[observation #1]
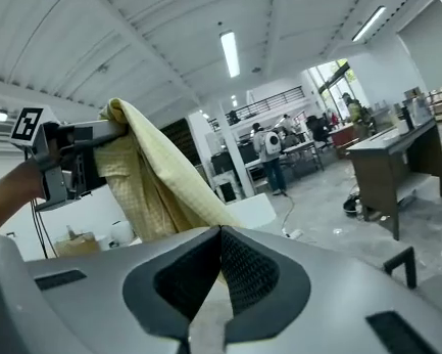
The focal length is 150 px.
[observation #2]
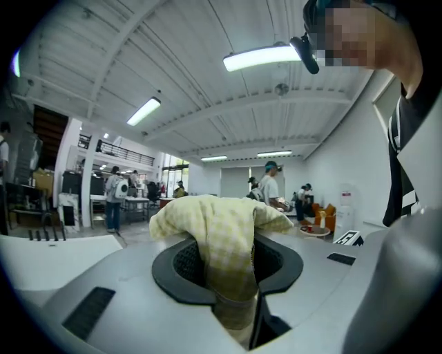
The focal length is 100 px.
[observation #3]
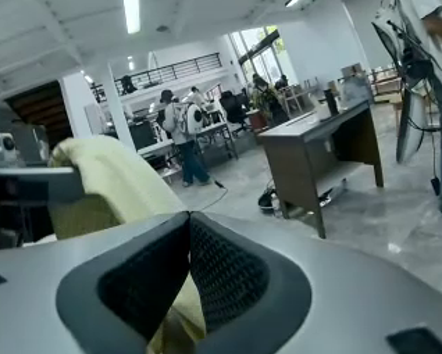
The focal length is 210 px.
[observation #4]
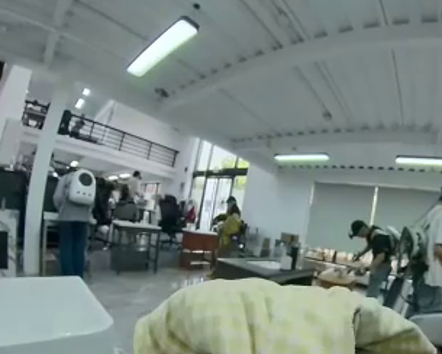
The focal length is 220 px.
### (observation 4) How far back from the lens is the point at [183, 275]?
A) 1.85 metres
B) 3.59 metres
B)

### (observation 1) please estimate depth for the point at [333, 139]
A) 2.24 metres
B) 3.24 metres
B)

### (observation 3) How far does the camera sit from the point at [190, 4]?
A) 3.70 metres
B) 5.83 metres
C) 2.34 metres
C)

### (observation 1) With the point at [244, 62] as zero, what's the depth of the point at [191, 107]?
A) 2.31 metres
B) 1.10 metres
B)

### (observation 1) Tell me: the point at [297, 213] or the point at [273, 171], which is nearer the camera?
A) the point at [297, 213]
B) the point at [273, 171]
A)

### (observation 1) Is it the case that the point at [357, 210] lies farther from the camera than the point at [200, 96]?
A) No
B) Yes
A)

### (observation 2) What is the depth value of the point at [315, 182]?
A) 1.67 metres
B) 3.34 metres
B)

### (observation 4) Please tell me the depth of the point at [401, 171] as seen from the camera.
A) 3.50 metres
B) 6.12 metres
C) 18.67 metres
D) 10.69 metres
A)

